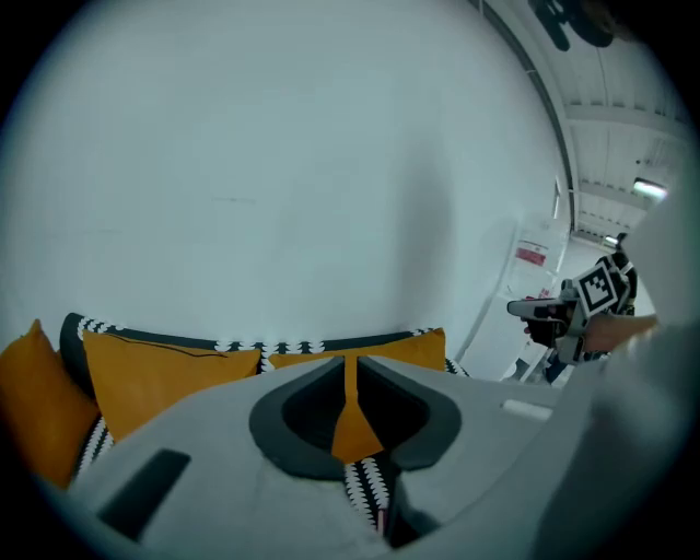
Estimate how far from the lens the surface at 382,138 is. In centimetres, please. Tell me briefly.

Looks like 34.5 cm.

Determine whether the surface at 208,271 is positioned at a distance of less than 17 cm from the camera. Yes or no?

No

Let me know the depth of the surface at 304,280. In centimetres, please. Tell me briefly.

41.2 cm.

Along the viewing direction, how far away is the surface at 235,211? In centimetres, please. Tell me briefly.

Close to 30.1 cm.

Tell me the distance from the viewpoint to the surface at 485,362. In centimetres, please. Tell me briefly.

It's about 75.8 cm away.

